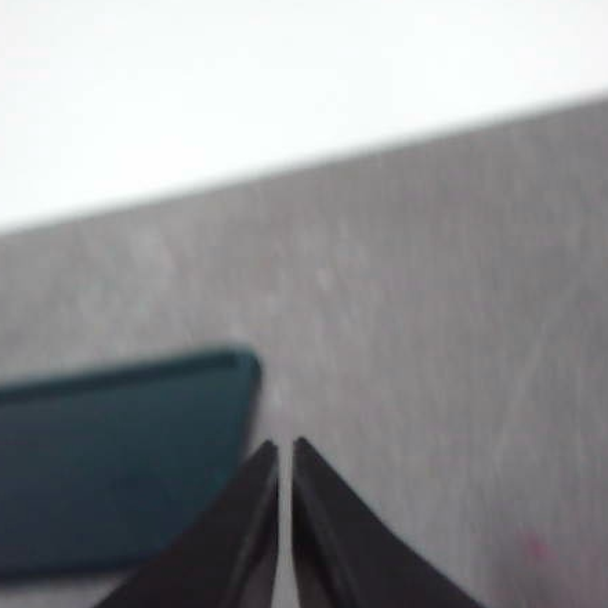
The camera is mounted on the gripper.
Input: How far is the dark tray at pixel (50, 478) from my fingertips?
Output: Approximately 287 millimetres.
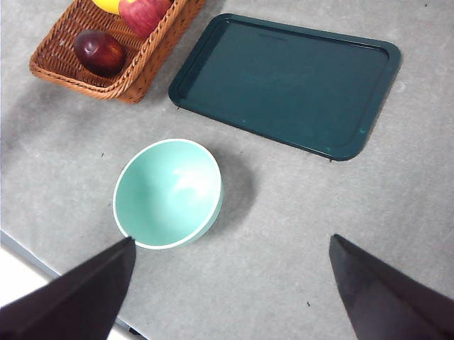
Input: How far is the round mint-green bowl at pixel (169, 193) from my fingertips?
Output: Approximately 278 millimetres.
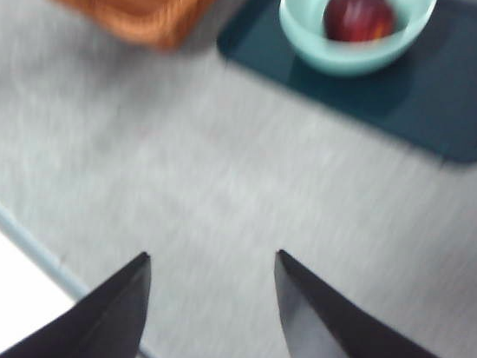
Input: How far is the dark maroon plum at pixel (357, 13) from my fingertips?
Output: Approximately 284 millimetres.
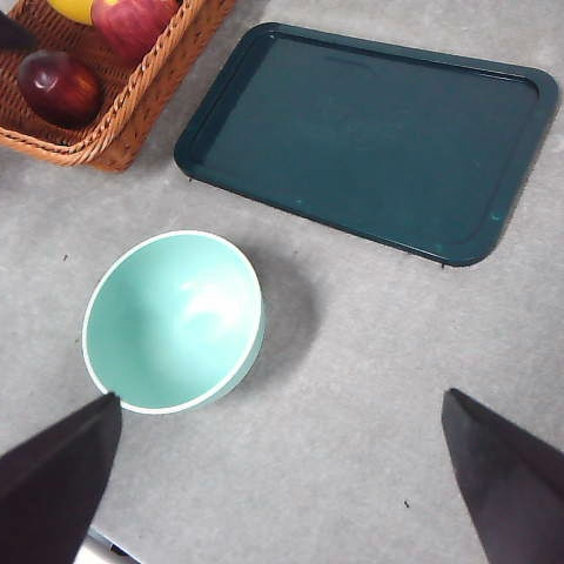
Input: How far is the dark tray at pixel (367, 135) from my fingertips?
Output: Approximately 323 millimetres.
